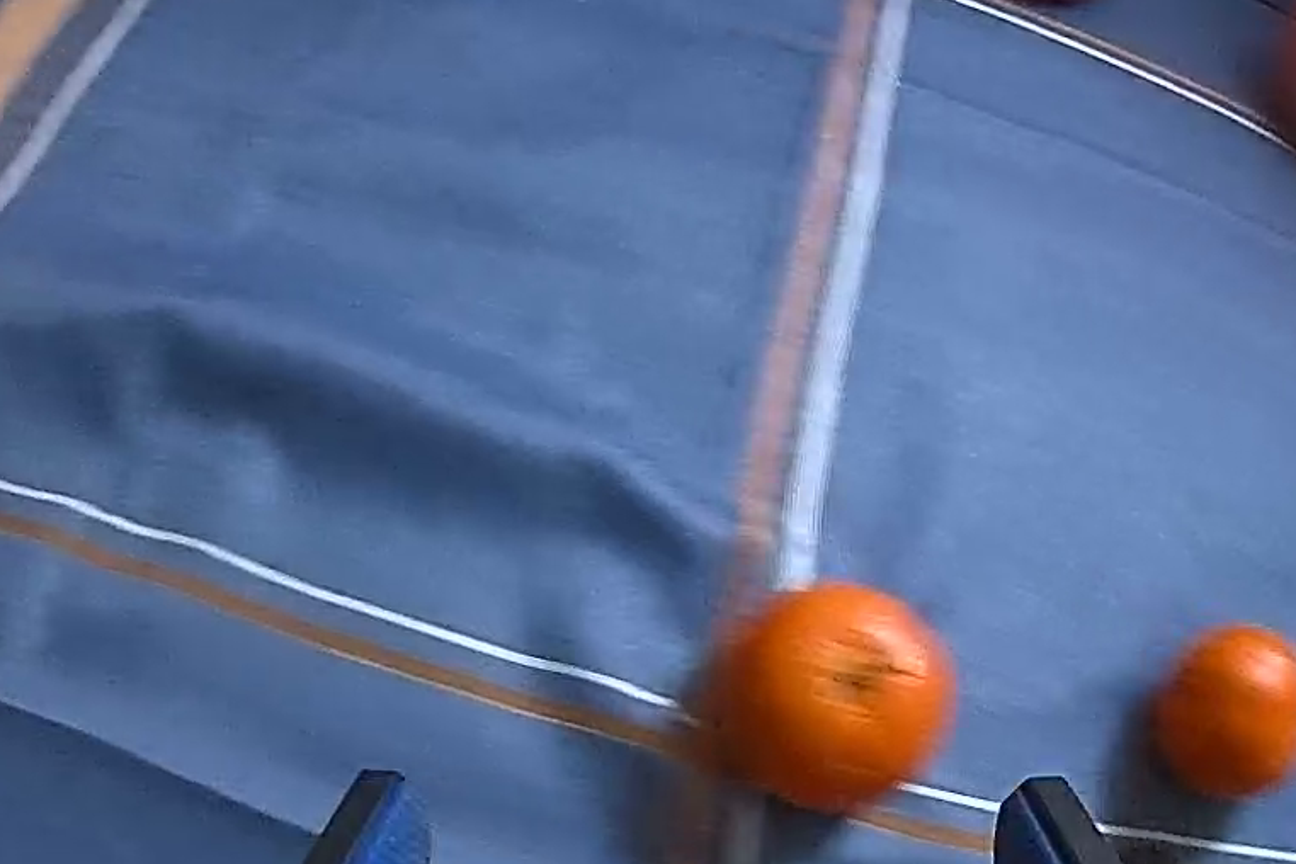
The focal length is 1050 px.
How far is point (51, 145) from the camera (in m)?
0.21
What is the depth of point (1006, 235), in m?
0.24
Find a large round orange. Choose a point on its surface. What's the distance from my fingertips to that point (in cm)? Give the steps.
Where the fingertips would meet: pixel (697, 779), depth ≈ 13.1 cm
Large round orange: pixel (830, 698), depth ≈ 16.6 cm
Ahead = object depth − fingertip depth = 16.6 − 13.1 = 3.5 cm
Right of the fingertips ≈ 2.2 cm
Down from the fingertips ≈ -0.4 cm
Distance = √(ahead² + right² + down²) = √(3.5² + 2.2² + (-0.4)²) = 4.2 cm
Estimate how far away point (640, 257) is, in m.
0.23
